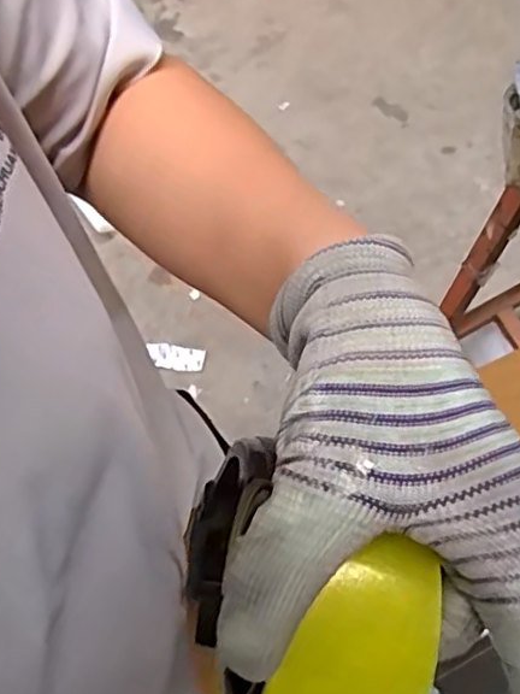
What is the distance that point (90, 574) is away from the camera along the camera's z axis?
0.920 ft

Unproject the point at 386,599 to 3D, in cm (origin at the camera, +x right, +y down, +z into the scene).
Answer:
(3.7, 7.2, 19.6)

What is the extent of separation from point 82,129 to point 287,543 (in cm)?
20.9

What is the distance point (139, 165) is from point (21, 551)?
0.16 metres

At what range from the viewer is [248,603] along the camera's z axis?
177 millimetres

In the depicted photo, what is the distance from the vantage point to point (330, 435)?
0.18m

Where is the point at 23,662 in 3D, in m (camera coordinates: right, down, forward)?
(-0.076, 0.104, 0.240)

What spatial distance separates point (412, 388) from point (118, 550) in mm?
163

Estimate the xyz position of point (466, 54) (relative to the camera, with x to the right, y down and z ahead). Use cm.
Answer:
(50.6, -69.8, 169.9)

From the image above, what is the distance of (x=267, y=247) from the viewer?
248mm

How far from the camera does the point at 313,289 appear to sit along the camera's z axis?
21.0 centimetres

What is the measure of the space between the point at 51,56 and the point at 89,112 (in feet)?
0.09

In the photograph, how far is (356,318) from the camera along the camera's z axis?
196 millimetres

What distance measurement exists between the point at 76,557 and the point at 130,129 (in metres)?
0.17

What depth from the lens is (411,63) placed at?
167.5 cm

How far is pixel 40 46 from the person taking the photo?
280 mm

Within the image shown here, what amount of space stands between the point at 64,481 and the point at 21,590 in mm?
37

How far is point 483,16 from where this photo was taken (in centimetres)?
175.5
